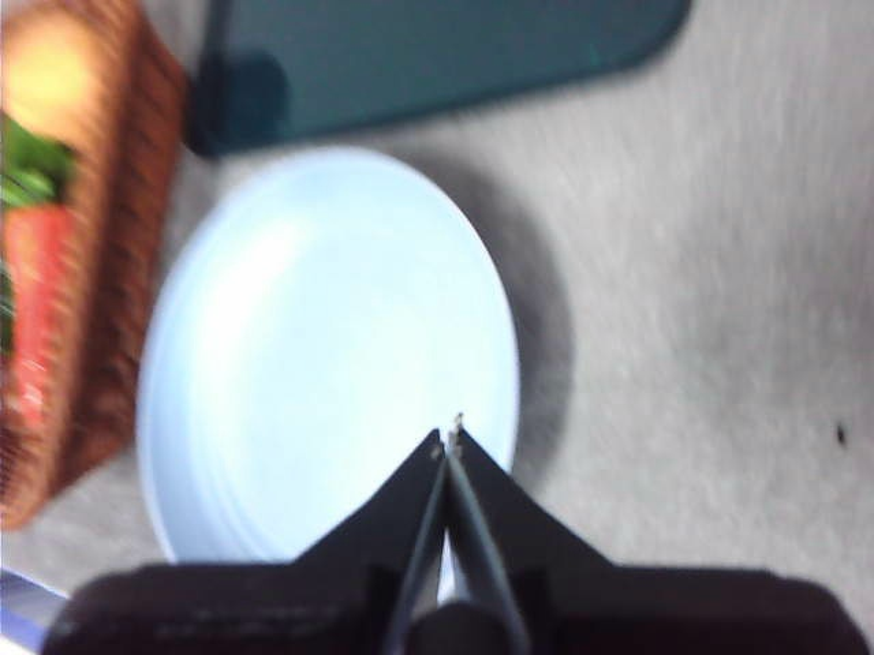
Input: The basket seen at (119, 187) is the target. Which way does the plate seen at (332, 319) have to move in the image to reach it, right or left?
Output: Left.
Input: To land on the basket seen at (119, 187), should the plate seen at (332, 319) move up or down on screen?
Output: Up.
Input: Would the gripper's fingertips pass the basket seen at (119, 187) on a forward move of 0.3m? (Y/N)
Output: Y.
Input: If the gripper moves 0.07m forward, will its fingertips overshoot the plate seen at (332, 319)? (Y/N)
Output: N.
